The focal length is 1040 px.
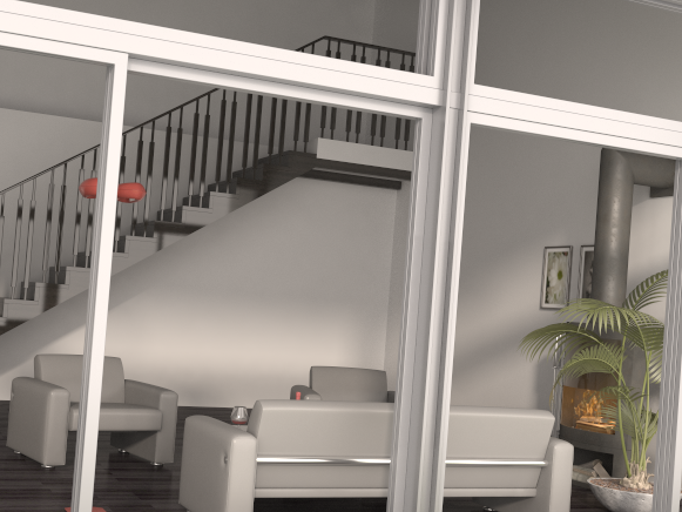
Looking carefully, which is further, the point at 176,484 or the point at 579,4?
the point at 579,4

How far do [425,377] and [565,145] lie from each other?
5175 mm

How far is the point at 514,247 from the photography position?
33.5ft

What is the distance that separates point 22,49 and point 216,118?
847cm

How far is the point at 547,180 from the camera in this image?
9825mm

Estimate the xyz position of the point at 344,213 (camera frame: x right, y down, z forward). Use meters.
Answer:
(0.04, -0.50, 12.31)

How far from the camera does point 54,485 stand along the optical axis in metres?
6.26

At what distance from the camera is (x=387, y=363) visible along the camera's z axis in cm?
1241

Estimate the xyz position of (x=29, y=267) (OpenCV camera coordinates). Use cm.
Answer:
(-295, 11, 983)

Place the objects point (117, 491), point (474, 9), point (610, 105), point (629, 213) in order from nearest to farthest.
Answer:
point (474, 9), point (117, 491), point (629, 213), point (610, 105)

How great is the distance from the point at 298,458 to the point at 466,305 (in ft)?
19.1

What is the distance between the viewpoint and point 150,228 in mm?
10447

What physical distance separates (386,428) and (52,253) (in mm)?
6368

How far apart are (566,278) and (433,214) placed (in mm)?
4629

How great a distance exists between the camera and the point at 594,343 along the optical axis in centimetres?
716

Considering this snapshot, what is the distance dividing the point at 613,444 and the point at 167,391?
328cm

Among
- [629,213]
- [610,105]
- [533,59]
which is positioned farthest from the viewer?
[533,59]

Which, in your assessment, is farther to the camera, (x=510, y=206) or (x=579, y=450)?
(x=510, y=206)

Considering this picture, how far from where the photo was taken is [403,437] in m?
5.07

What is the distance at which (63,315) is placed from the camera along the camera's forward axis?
10.9 m

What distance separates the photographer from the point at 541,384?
378 inches

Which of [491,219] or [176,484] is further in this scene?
[491,219]

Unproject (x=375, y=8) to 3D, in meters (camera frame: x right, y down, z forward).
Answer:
(0.44, -3.21, 13.64)
